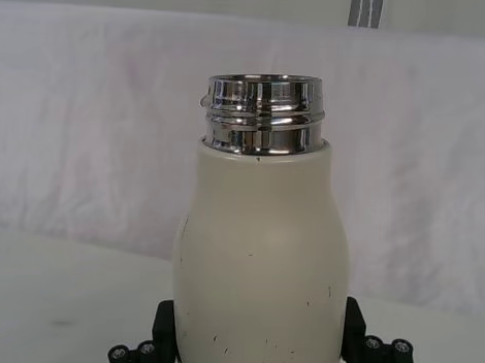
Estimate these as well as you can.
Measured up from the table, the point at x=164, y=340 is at 0.140 m.
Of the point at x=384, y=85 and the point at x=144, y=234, the point at x=384, y=85 is higher.
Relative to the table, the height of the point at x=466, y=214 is 0.096 m.
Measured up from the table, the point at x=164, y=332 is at 0.142 m.
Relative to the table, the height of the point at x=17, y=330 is 0.000 m.
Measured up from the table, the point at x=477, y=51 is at 0.285 m.
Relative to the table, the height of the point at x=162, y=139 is 0.140 m.
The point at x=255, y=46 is 0.270 m above the table.
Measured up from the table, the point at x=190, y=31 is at 0.282 m.
